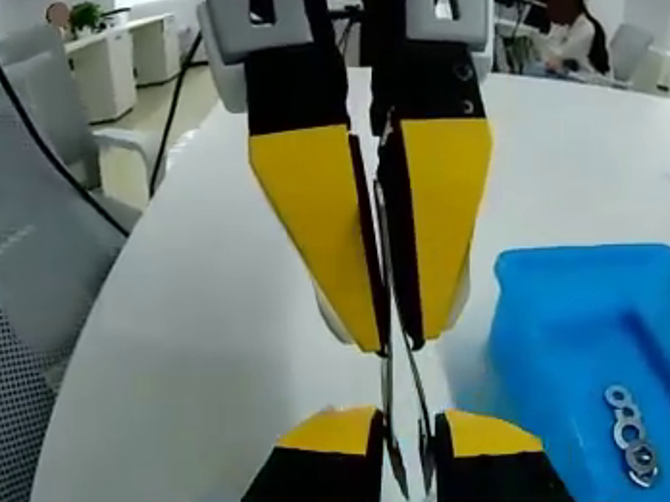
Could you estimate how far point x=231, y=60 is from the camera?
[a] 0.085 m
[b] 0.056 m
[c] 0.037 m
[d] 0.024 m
[a] 0.085 m
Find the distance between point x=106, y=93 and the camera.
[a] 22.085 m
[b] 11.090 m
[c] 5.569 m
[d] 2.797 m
[d] 2.797 m
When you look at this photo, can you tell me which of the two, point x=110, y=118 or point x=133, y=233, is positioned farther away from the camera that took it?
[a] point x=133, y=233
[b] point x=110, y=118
[b] point x=110, y=118
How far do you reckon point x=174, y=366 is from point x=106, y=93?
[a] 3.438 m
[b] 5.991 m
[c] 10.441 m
[a] 3.438 m
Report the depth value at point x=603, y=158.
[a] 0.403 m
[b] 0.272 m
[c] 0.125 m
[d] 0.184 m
[a] 0.403 m
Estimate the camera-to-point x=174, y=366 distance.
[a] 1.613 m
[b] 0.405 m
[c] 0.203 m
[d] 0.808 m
[c] 0.203 m
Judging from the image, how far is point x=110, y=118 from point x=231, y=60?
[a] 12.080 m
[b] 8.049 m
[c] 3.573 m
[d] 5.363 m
[c] 3.573 m
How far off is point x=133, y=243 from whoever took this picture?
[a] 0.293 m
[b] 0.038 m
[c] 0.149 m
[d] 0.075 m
[a] 0.293 m
